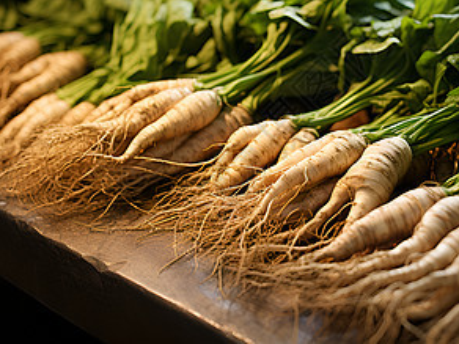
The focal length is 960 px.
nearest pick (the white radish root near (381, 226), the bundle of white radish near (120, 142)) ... white radish root
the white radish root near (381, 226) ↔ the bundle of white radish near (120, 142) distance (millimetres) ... 319
